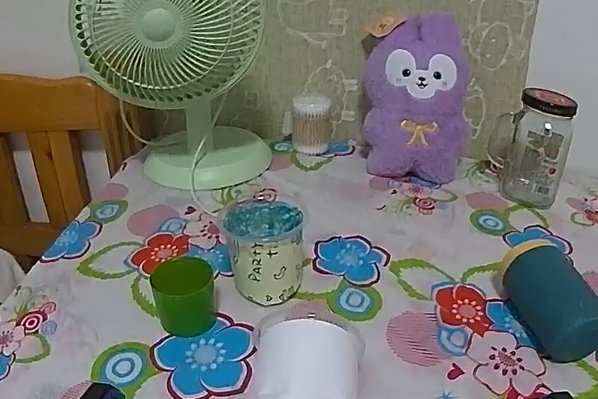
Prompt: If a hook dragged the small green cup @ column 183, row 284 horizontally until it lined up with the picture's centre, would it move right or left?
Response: right

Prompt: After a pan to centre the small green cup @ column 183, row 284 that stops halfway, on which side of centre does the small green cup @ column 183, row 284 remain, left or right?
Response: left

